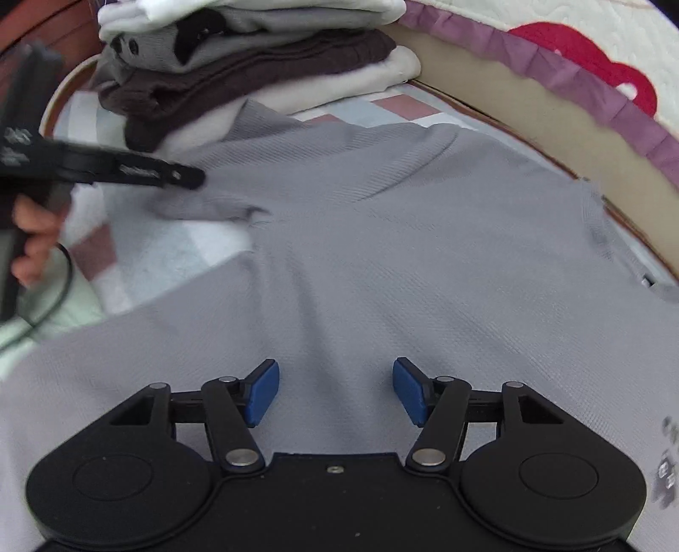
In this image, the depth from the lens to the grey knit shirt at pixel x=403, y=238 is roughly 8.0 inches.
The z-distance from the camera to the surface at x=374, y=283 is 7.2 inches.
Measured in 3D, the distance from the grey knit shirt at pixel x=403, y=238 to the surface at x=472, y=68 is 11.3 inches.
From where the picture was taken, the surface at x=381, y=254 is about 7.7 inches away.
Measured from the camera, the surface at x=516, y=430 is 2.4 inches away.
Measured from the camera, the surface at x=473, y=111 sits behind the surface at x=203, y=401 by 9.8 inches.
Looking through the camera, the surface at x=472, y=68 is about 11.4 inches away.
